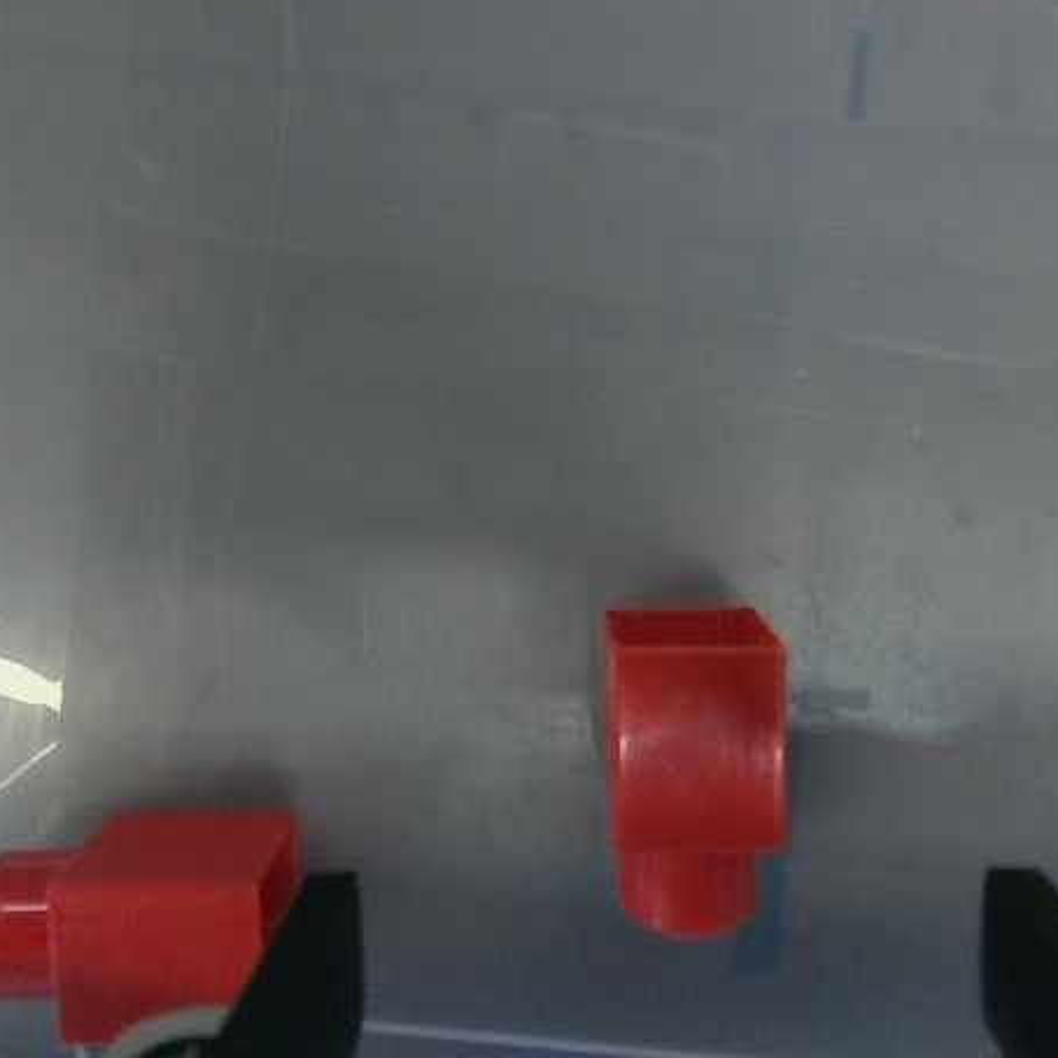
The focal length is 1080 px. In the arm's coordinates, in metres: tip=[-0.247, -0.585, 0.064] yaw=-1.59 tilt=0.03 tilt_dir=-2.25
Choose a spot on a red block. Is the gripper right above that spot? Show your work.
Red block: pixel (695, 788)
Going straight down, the gripper lands at: (660, 813)
Offset right in the image ≈ 0.007 m
Offset up in the image ≈ 0.004 m
Image right, in the arm's axes = (cos(yaw), sin(yaw)) = (cos(-1.59), sin(-1.59)) = (-0.019, -1.000)
Image up, in the arm's axes = (-sin(yaw), cos(yaw)) = (1.000, -0.019)
Move = offset right × image right + offset up × image up = 0.007 × (-0.019, -1.000) + 0.004 × (1.000, -0.019) = (0.004, -0.007) m
Target = tip + move = (-0.247, -0.585) + (0.004, -0.007) = (-0.243, -0.592) m
Distance to move = √(0.004² + (-0.007)²) = 0.008 m
Lined up (within 0.02 m)? 0.008 < 0.02, so yes
